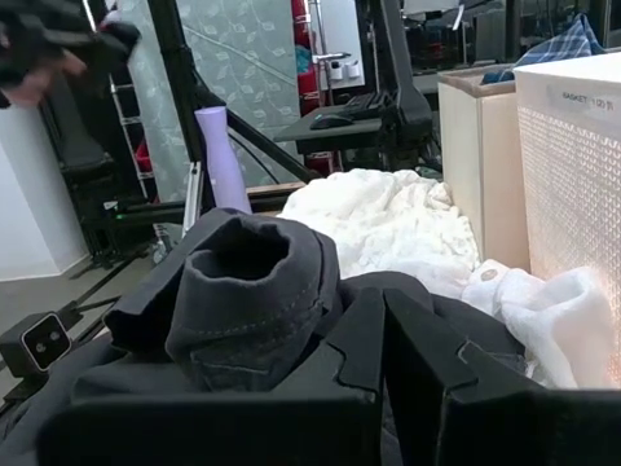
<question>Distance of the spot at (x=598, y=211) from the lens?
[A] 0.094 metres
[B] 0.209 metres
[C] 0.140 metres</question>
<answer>B</answer>
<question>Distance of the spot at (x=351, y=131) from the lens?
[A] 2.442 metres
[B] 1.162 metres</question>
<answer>B</answer>
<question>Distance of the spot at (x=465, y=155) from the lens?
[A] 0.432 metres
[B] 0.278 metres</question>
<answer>A</answer>
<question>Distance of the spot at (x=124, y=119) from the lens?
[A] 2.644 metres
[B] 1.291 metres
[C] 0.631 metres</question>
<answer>A</answer>
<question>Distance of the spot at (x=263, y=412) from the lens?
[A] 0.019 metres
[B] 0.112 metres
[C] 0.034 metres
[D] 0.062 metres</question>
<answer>C</answer>
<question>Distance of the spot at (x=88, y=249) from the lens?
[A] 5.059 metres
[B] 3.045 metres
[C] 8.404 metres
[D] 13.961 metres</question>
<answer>B</answer>
